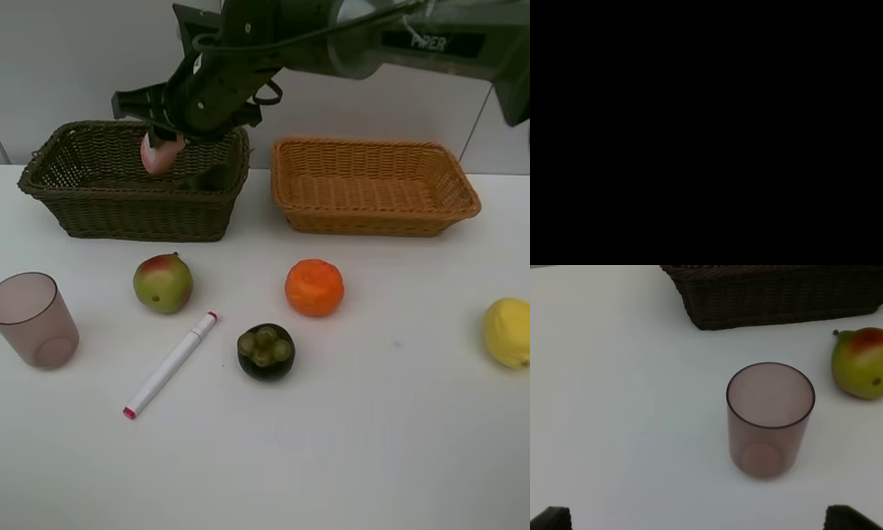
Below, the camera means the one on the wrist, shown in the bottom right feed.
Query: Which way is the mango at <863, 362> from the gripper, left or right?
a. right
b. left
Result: a. right
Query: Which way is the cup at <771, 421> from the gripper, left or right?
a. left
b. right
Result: b. right
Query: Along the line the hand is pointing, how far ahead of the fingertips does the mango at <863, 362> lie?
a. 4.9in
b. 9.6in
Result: b. 9.6in
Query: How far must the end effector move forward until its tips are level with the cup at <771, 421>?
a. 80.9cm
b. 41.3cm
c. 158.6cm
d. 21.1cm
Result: d. 21.1cm
